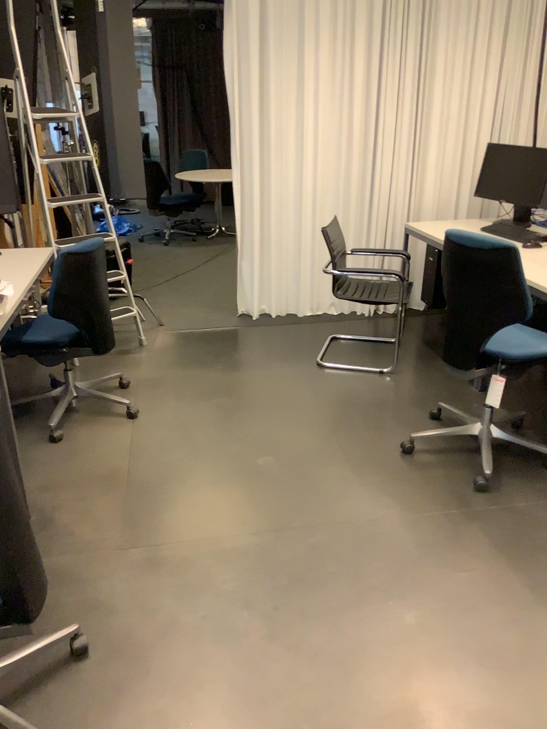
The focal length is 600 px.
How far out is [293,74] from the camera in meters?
3.99

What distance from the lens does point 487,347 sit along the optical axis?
248 centimetres

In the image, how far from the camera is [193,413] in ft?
10.5

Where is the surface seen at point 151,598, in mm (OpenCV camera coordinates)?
(-397, 791, 1978)

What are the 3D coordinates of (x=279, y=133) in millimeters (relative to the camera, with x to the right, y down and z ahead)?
(47, -1526, 4137)

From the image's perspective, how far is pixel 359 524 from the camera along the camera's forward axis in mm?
2336

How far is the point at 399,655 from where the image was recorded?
1764mm

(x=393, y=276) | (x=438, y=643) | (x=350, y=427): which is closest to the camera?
(x=438, y=643)

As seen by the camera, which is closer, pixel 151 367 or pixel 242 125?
pixel 151 367

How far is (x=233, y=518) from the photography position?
2.38 metres

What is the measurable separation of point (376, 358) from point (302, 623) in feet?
7.31

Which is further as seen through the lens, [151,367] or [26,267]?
[151,367]

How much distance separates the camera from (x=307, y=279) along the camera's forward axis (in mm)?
4574

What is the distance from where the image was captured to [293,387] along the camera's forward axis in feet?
11.4

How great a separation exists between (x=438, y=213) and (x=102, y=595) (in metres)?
3.58

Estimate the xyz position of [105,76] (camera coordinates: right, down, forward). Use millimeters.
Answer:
(-1067, -1789, 3861)

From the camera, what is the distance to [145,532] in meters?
2.29

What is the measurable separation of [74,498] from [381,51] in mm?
3400

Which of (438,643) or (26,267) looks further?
(26,267)

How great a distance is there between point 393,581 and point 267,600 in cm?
43

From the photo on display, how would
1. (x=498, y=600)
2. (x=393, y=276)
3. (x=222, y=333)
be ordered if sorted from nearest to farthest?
(x=498, y=600), (x=393, y=276), (x=222, y=333)

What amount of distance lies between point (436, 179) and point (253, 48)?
61.7 inches

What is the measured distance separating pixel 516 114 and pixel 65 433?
12.1 feet
